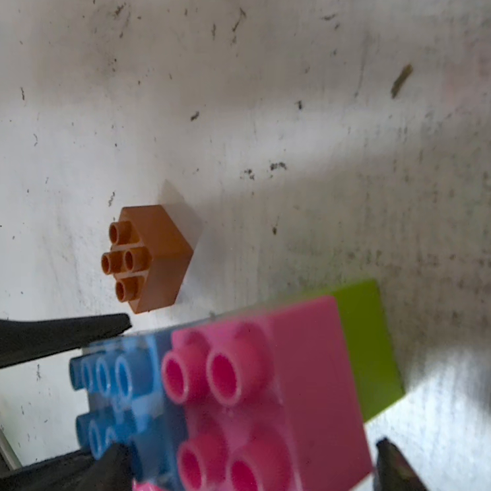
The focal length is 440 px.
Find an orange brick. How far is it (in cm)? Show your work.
Location: (148, 257)
Endpoints: (110, 246), (185, 272)
Size in pixels = √((185 − 110)² + (272 − 246)²) = 79 px
Actual size ≈ 3.4 cm
Depth = focal length × actual size / size in pixels = 440 × 3.4 / 79 = 18.9 cm
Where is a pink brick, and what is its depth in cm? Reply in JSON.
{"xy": [284, 403], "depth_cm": 7.5}
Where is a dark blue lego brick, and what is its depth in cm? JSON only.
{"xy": [130, 414], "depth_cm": 10.1}
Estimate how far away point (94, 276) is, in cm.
24.6
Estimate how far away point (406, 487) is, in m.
0.078
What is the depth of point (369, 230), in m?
0.122
